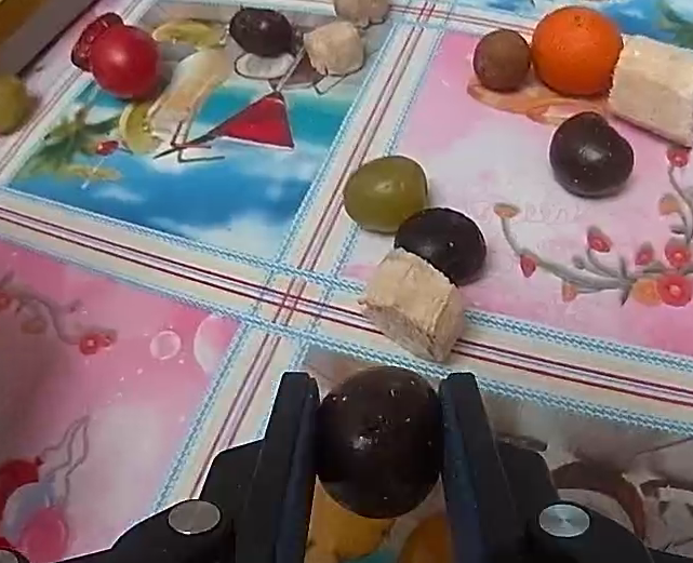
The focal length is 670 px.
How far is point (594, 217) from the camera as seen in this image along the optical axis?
205 mm

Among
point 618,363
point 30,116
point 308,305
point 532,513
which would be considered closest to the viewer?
point 532,513

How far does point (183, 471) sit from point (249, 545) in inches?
3.98

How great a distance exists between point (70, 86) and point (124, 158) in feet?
0.206

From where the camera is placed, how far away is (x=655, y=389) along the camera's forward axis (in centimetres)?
17.1

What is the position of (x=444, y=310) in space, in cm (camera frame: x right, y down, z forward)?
(2.4, 0.7, 16.4)

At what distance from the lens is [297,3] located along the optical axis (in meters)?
0.283

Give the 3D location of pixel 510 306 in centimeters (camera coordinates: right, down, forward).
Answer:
(4.8, 0.8, 19.1)

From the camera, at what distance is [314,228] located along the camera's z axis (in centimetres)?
21.4

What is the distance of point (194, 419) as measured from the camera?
0.181m

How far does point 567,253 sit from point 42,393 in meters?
0.168

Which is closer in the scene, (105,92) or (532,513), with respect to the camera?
(532,513)

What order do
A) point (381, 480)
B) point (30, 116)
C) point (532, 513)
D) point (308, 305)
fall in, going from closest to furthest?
point (532, 513)
point (381, 480)
point (308, 305)
point (30, 116)

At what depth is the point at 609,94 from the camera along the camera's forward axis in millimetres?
233

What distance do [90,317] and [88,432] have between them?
0.040 metres

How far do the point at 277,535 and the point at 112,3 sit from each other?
0.302 metres

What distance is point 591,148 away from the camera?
0.196 metres

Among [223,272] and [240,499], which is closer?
[240,499]

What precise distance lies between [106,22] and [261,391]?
18.8 centimetres

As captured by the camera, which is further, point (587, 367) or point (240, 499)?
point (587, 367)

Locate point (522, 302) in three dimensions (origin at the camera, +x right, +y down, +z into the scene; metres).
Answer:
(0.052, 0.006, 0.191)

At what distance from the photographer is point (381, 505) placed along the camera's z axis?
115 mm

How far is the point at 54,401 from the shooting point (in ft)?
0.613
